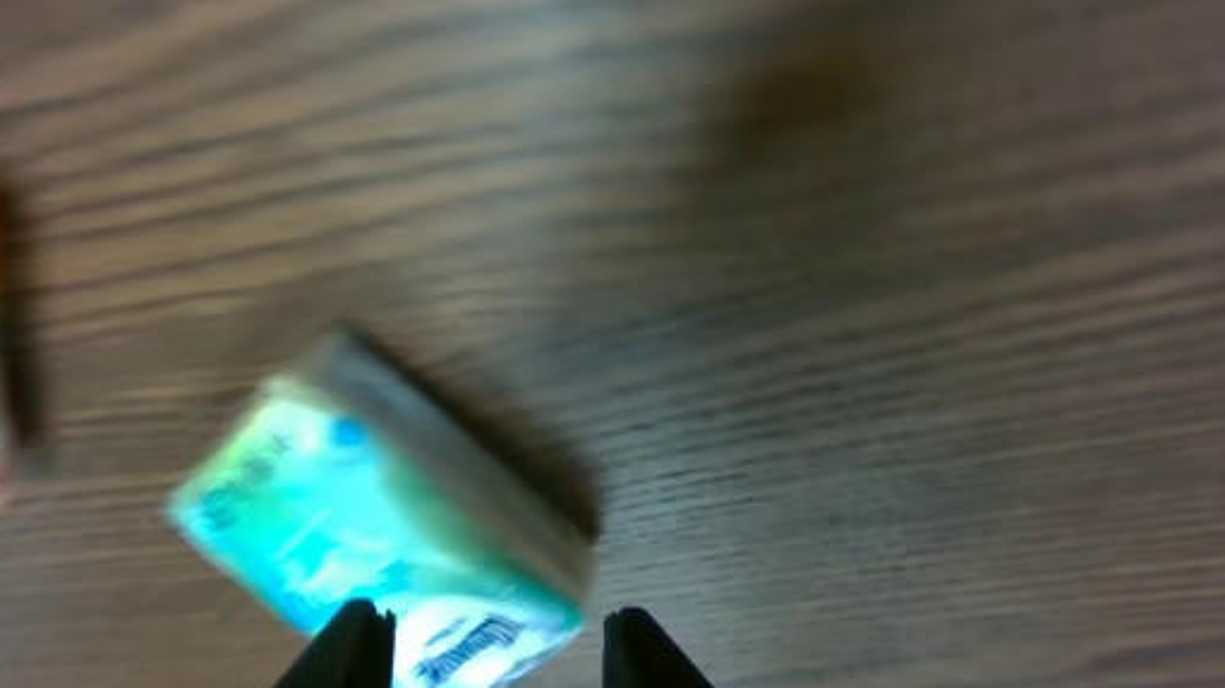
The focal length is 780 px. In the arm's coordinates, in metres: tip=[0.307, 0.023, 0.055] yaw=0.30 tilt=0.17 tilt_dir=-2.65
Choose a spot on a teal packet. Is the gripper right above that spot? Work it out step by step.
Teal packet: at (348, 502)
Where the gripper would land: (573, 391)
Gap right in the image ≈ -0.037 m
Gap up in the image ≈ -0.012 m
Image right, in the arm's axes = (cos(yaw), sin(yaw)) = (cos(0.30), sin(0.30)) = (0.955, 0.296)
Image up, in the arm's axes = (-sin(yaw), cos(yaw)) = (-0.296, 0.955)
Move = gap right * image right + gap up * image up = -0.037 * (0.955, 0.296) + (-0.012) * (-0.296, 0.955) = (-0.032, -0.022) m
New position = tip + move = (0.307, 0.023) + (-0.032, -0.022) = (0.275, 0.001) m
Length of the move = sqrt((-0.032)^2 + (-0.022)^2) = 0.039 m
Lined up (within 0.02 m)? 0.039 >= 0.02, so no
